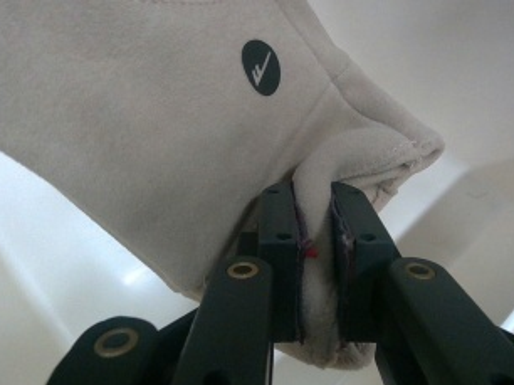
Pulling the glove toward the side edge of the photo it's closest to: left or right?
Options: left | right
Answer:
left
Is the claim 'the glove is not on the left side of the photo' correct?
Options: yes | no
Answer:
no
